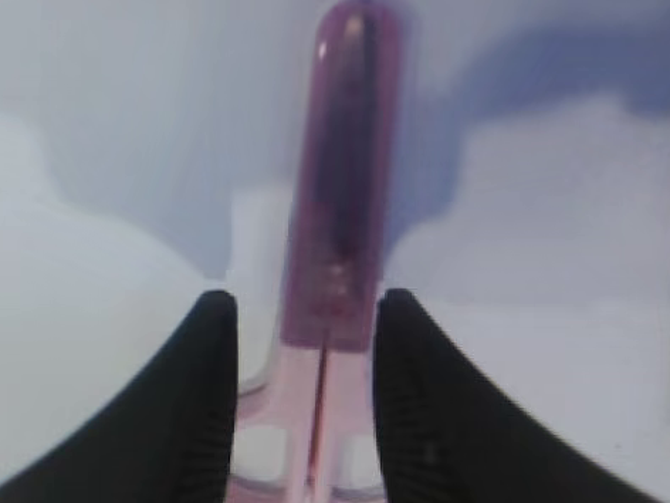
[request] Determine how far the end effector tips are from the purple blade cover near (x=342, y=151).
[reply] 0.034 m
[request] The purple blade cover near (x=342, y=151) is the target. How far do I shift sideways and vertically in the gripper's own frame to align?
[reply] right: 0.007 m, then up: 0.029 m
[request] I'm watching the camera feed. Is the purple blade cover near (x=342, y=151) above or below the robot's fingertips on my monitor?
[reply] above
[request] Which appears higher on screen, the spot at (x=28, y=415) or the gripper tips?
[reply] the gripper tips
